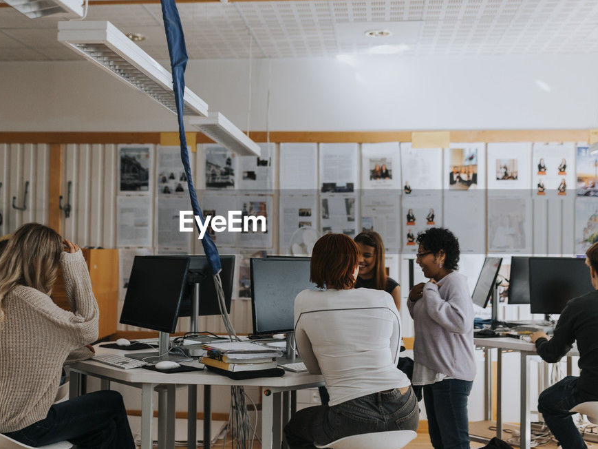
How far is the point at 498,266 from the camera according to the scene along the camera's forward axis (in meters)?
4.54

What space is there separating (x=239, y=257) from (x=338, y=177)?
1120 mm

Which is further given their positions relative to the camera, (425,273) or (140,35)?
(140,35)

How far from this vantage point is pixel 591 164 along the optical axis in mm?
5480

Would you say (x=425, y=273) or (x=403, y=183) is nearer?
(x=425, y=273)

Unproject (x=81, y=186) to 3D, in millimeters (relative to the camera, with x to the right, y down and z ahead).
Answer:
(-1953, -337, 5801)

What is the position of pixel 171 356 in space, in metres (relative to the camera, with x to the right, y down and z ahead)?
(-0.66, 0.69, 3.38)

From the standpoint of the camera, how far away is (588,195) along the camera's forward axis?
547 centimetres

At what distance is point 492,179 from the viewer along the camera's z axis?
18.2ft

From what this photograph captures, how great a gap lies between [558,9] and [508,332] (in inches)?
88.0

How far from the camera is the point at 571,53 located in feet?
18.0

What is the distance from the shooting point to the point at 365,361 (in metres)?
2.70

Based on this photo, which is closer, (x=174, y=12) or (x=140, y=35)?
(x=174, y=12)

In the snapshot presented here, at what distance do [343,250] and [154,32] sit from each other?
9.81ft

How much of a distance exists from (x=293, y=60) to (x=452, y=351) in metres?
3.35

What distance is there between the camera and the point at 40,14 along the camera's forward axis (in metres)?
2.09

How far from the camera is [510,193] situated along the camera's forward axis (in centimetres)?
554

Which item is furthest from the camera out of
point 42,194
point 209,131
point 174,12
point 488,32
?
point 42,194

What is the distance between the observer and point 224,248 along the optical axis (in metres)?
5.72

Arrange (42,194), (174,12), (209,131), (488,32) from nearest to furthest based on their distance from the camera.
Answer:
(174,12) < (209,131) < (488,32) < (42,194)

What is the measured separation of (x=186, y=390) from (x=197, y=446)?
0.95m

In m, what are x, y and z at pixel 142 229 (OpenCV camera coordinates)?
(-1.38, 0.05, 5.72)

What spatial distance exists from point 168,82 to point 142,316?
120cm
